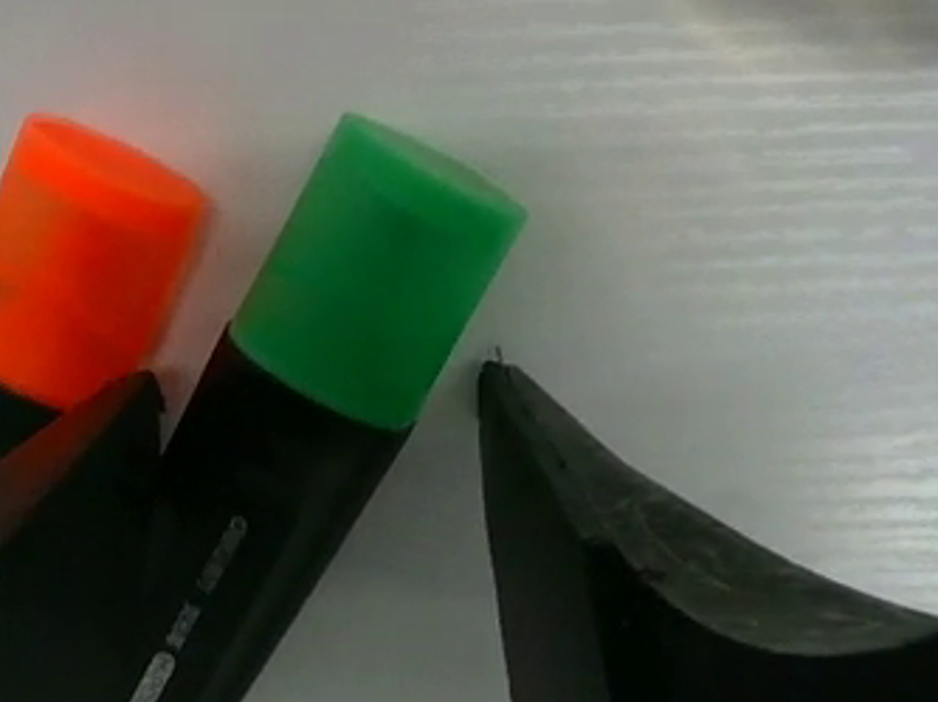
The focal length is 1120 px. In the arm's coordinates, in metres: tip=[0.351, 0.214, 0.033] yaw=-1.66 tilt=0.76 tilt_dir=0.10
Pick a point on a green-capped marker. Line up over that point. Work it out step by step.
Green-capped marker: pixel (392, 241)
Spot straight below the gripper: (318, 400)
Error right in the image ≈ 0.012 m
Error up in the image ≈ 0.023 m
Image right, in the arm's axes = (cos(yaw), sin(yaw)) = (cos(-1.66), sin(-1.66)) = (-0.089, -0.996)
Image up, in the arm's axes = (-sin(yaw), cos(yaw)) = (0.996, -0.089)
Move = error right × image right + error up × image up = 0.012 × (-0.089, -0.996) + 0.023 × (0.996, -0.089) = (0.022, -0.014) m
Goal = tip + move = (0.351, 0.214) + (0.022, -0.014) = (0.373, 0.200) m
Length of the move = √(0.022² + (-0.014)²) = 0.026 m
Lined up before the move (within 0.02 m)? 0.026 ≥ 0.02, so no
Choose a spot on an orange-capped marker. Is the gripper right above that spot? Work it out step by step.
Orange-capped marker: pixel (85, 246)
Spot straight below the gripper: (318, 400)
Error right in the image ≈ -0.027 m
Error up in the image ≈ 0.022 m
Image right, in the arm's axes = (cos(yaw), sin(yaw)) = (cos(-1.66), sin(-1.66)) = (-0.089, -0.996)
Image up, in the arm's axes = (-sin(yaw), cos(yaw)) = (0.996, -0.089)
Move = error right × image right + error up × image up = -0.027 × (-0.089, -0.996) + 0.022 × (0.996, -0.089) = (0.024, 0.025) m
Goal = tip + move = (0.351, 0.214) + (0.024, 0.025) = (0.375, 0.239) m
Length of the move = √(0.024² + 0.025²) = 0.035 m
Lined up (within 0.02 m)? 0.035 ≥ 0.02, so no
